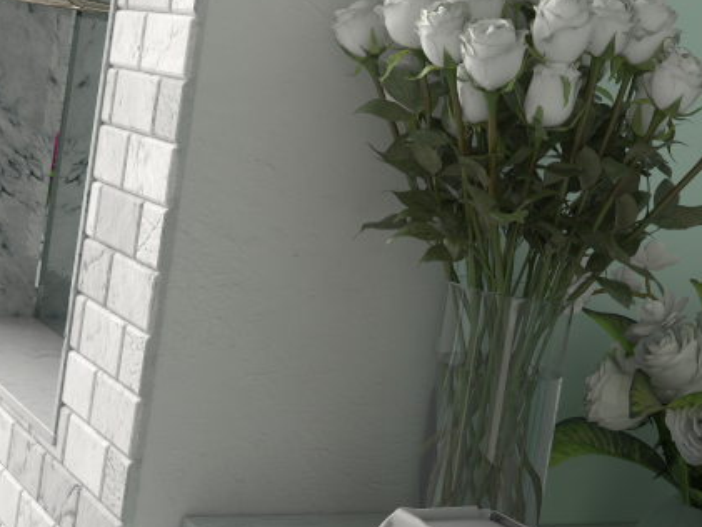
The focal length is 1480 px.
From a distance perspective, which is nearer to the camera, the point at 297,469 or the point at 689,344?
the point at 689,344

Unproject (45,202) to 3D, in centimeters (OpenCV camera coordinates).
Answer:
(-50, -10, 243)

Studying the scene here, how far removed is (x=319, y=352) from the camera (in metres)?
1.65

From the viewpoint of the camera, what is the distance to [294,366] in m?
1.64

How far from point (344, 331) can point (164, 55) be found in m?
0.36

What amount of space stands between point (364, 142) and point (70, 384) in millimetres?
449

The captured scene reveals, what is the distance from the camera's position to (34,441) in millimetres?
1843

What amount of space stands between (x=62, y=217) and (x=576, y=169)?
4.01ft

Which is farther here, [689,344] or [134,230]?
[134,230]

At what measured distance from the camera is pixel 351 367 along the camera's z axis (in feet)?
5.49

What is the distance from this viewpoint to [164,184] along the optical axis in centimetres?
154

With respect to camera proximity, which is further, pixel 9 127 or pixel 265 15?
pixel 9 127

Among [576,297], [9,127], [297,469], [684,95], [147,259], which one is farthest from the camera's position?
[9,127]

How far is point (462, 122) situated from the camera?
53.4 inches

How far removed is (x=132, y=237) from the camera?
1602mm

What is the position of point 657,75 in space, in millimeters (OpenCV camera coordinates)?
(279, -171, 1332)

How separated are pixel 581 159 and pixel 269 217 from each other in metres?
0.38

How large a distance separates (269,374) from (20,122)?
0.95 metres

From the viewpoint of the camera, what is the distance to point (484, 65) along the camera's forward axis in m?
1.27

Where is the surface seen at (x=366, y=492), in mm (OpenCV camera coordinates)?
(18, 262, 1711)

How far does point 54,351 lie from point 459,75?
107 cm

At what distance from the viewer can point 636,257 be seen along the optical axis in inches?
63.2

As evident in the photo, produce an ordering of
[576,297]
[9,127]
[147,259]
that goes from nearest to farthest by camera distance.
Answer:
[576,297] → [147,259] → [9,127]
